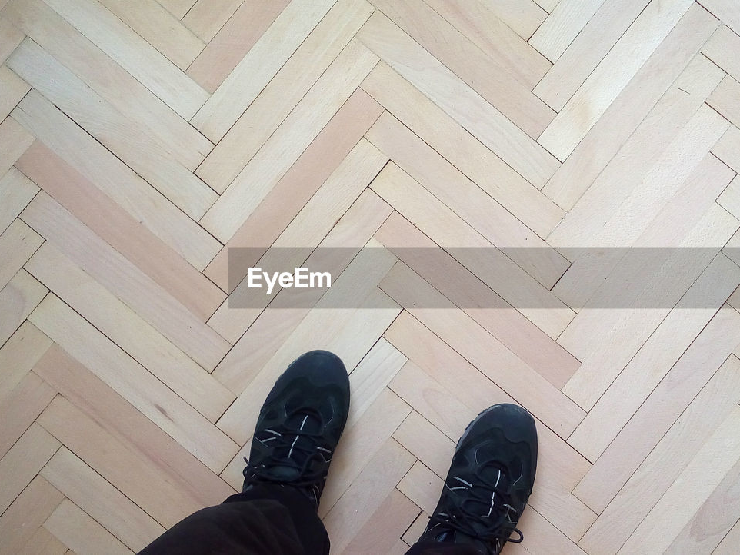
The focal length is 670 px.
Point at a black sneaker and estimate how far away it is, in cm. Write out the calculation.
Position in the image: (301, 425)
Edges: (278, 484), (328, 352)
Size in pixels = √((328 − 278)² + (484 − 352)²) = 141 px
Actual size ≈ 19.0 cm
Depth = focal length × actual size / size in pixels = 670 × 19.0 / 141 = 90.3 cm
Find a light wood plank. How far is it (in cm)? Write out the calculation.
Position in the image: (133, 383)
Edges: (38, 306), (228, 460)
Size in pixels = √((228 − 38)² + (460 − 306)²) = 245 px
Actual size ≈ 33.6 cm
Depth = focal length × actual size / size in pixels = 670 × 33.6 / 245 = 91.9 cm
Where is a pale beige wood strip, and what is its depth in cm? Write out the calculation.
Position in the image: (125, 280)
Edges: (31, 204), (220, 359)
Size in pixels = √((220 − 31)² + (359 − 204)²) = 244 px
Actual size ≈ 34.0 cm
Depth = focal length × actual size / size in pixels = 670 × 34.0 / 244 = 93.4 cm
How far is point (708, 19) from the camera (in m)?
0.95
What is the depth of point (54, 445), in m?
0.91
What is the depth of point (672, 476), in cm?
91.7
